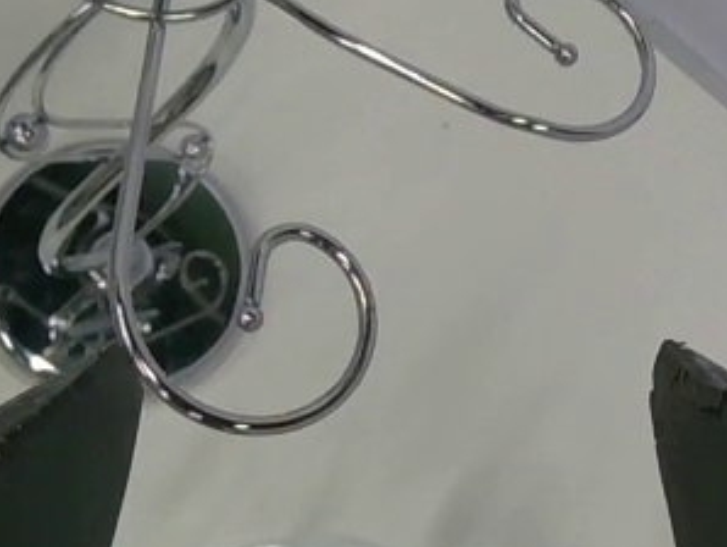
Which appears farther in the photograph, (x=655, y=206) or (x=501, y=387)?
(x=655, y=206)

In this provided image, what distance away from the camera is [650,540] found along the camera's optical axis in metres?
0.57

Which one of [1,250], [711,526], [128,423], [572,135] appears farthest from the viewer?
[572,135]

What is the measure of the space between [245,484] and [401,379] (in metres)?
0.11

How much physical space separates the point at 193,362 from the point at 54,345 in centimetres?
7.1

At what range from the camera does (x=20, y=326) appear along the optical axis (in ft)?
1.62

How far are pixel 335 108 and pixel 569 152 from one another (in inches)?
6.31

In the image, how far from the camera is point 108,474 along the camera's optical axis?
0.449 feet

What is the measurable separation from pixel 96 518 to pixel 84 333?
0.39m

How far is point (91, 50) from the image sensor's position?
21.94 inches

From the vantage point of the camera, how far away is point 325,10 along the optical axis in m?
0.60

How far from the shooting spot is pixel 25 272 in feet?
1.64

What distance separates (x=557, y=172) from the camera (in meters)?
0.62

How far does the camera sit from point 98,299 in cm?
50.9

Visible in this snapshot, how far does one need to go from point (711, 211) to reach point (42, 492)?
604 mm

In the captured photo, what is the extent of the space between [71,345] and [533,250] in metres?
0.28

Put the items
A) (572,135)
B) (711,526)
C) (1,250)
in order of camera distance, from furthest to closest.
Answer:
(572,135) > (1,250) > (711,526)

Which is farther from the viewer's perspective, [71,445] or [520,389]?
[520,389]

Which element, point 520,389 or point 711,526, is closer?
point 711,526

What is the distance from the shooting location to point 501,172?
608 millimetres

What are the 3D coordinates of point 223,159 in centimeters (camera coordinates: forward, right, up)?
(56.1, -8.1, 6.6)

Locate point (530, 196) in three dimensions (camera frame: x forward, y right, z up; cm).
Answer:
(60.9, 10.8, 4.9)

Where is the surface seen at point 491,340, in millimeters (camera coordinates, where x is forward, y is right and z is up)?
(575, 78, -40)
